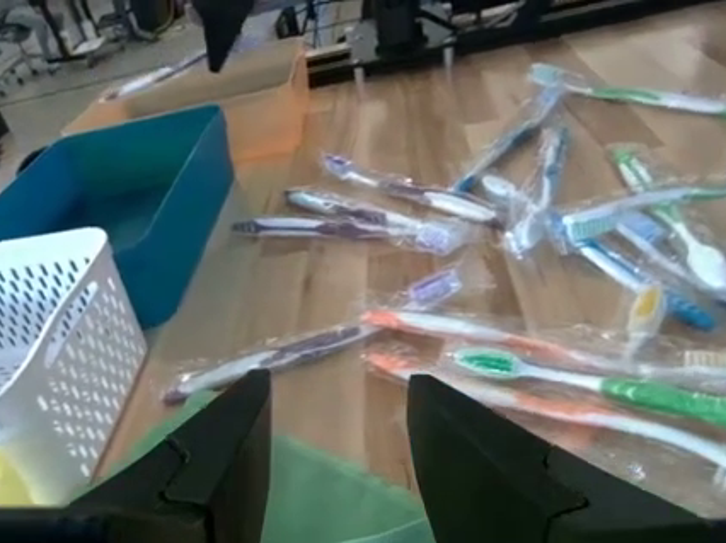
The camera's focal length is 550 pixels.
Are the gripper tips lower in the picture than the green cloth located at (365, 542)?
no

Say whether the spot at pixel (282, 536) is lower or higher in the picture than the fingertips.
lower

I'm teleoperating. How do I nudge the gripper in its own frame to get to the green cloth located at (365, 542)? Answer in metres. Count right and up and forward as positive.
[0.016, -0.088, 0.058]

